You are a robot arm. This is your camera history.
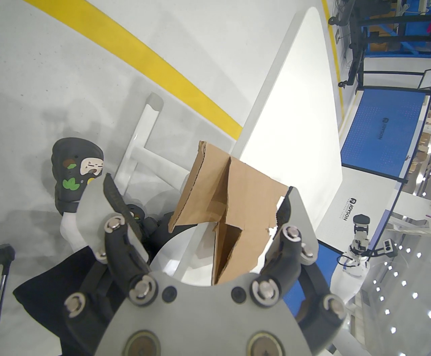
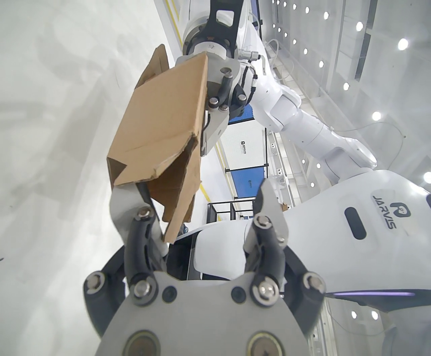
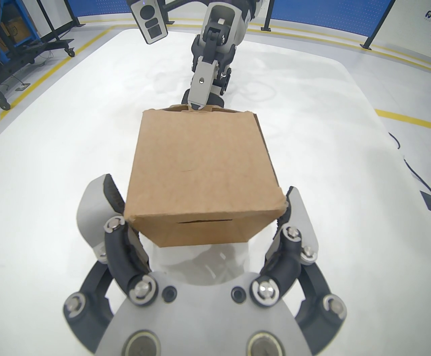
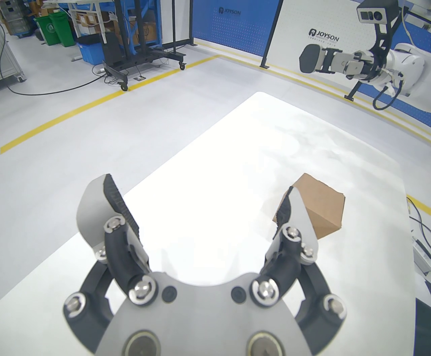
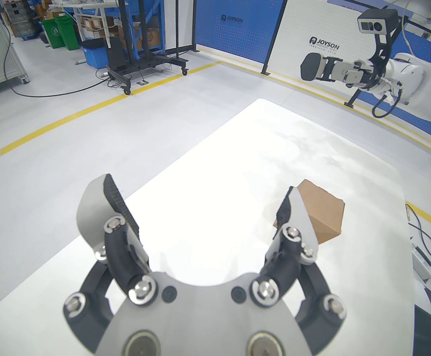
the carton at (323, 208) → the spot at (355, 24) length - 2964 mm
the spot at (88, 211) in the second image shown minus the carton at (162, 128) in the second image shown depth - 95 mm
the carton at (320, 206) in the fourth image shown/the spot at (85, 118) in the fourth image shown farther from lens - the spot at (85, 118) in the fourth image shown
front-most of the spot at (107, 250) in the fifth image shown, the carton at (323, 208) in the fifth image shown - the spot at (107, 250) in the fifth image shown
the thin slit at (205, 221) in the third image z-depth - 85 mm
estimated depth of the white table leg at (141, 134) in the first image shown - 667 mm
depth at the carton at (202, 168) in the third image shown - 92 mm
